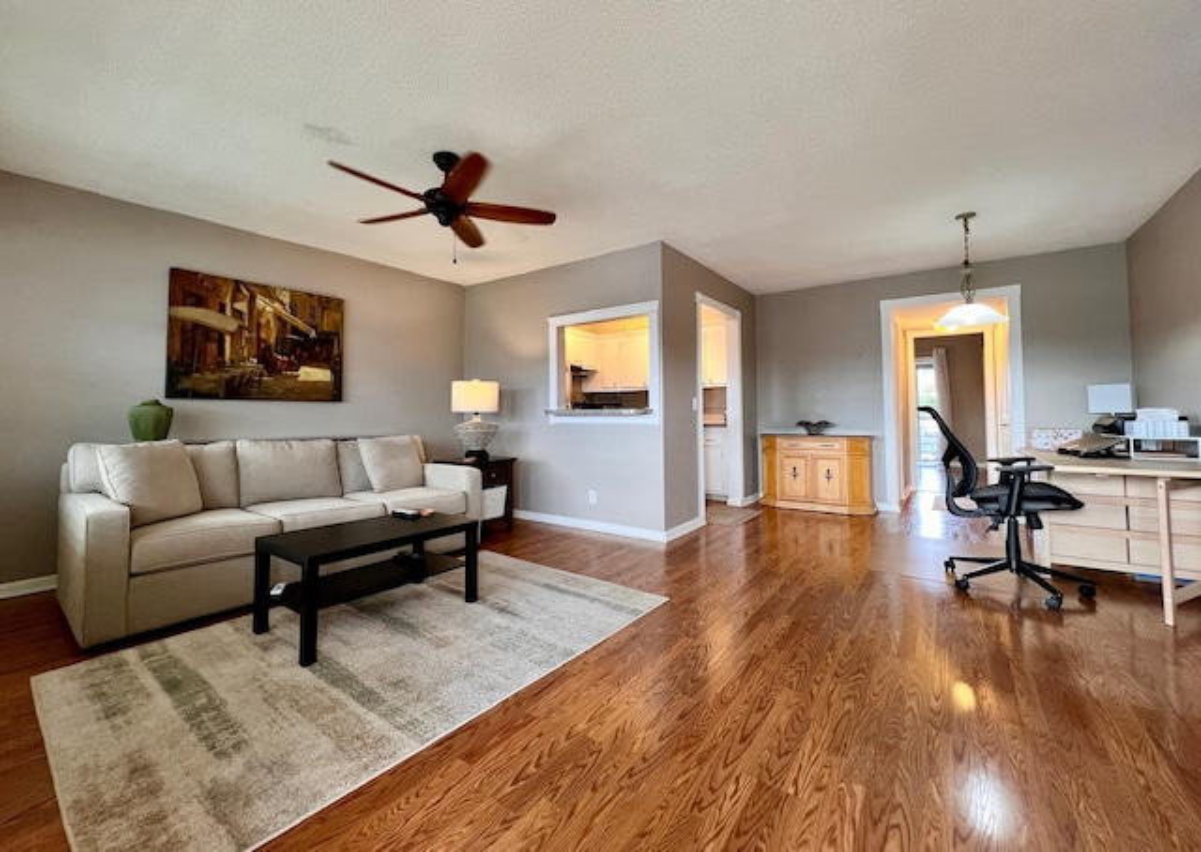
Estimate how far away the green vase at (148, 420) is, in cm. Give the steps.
Opposite edges: (127, 419), (173, 419)
Real span ≈ 28.7 cm
Apparent span = 173 - 127 = 46 px
Focal length ≈ 490 px
Distance from the camera = focal length · real span / apparent span = 490 · 28.7 / 46 = 305.7 cm
